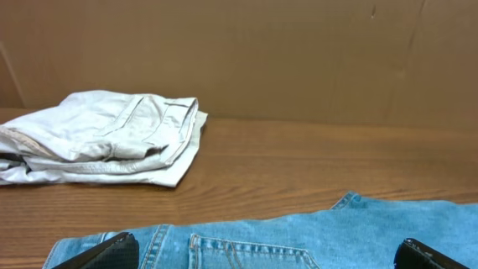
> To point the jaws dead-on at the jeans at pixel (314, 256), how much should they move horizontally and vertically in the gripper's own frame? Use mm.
50mm to the right and 164mm down.
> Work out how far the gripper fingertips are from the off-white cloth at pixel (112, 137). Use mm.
407mm.
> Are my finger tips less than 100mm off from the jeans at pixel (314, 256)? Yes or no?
No.
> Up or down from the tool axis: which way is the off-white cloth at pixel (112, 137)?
Down.
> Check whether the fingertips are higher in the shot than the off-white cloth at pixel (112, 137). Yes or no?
No.
